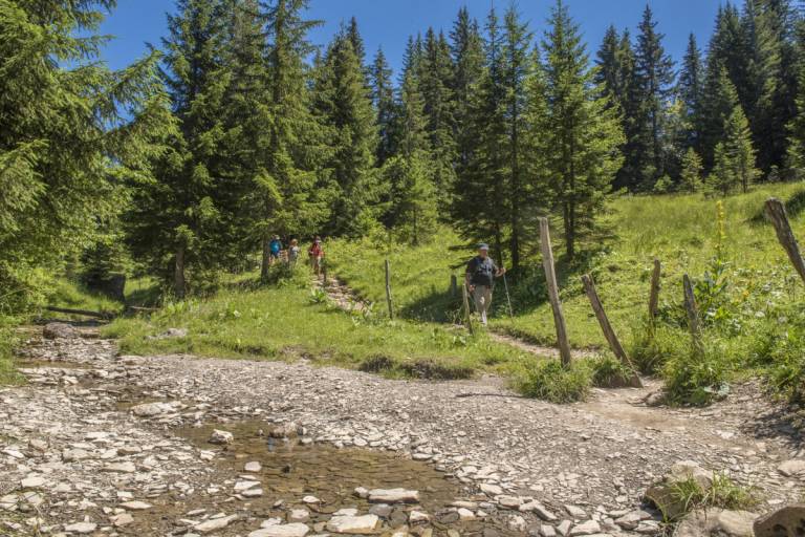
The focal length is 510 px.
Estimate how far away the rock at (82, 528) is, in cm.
469.5
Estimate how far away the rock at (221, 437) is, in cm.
730.1
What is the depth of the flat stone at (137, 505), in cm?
517.6
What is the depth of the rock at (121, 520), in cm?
489.3
